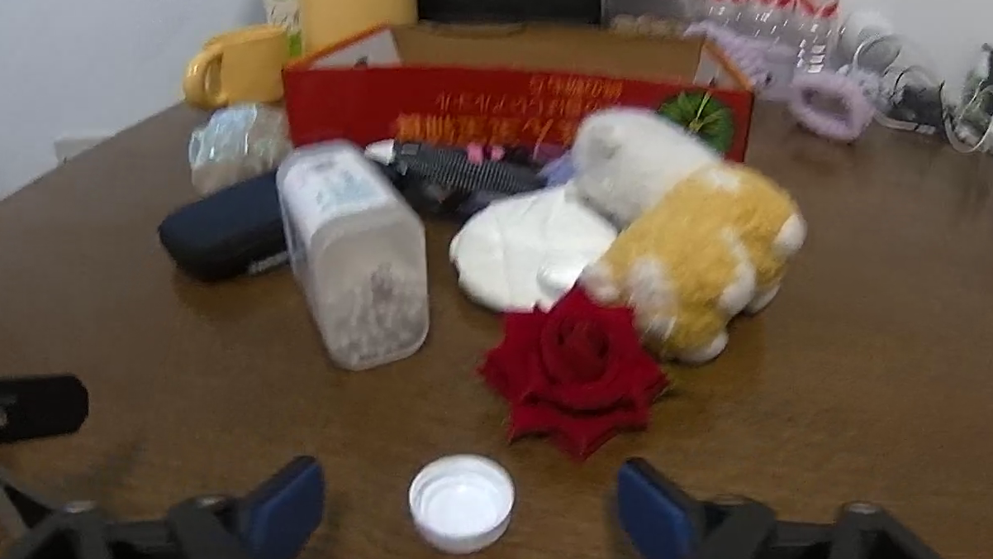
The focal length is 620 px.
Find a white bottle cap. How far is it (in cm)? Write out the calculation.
Location: (462, 504)
Edges: (408, 504), (514, 504)
Span in the image = 514 - 408 = 106 px
True span: about 3.1 cm
Distance = focal length * true span / span in the image = 620 * 3.1 / 106 = 18.1 cm
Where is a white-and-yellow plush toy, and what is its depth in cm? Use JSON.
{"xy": [704, 239], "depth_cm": 21.5}
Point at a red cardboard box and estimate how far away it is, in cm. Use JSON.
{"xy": [522, 107], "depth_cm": 38.6}
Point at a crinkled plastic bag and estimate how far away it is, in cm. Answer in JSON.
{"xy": [233, 144], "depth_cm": 34.5}
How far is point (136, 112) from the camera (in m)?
1.07
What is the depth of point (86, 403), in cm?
16.4
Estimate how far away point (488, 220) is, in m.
0.30
